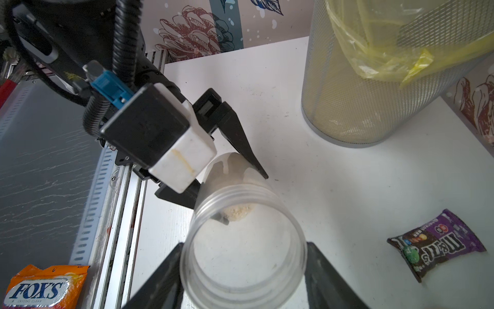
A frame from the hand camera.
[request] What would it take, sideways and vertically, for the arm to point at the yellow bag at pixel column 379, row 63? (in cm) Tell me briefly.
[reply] Roughly 15.2 centimeters right and 8.5 centimeters up.
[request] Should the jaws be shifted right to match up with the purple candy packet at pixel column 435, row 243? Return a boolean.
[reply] True
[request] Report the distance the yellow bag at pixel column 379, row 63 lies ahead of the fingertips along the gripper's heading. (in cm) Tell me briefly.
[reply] Close to 15.8 centimeters.
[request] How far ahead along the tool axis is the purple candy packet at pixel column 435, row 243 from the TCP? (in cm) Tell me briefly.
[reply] 11.7 centimeters more.
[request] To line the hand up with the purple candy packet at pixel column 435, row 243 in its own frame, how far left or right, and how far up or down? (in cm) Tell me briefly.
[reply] Shift 28.7 centimeters right and 14.6 centimeters down.
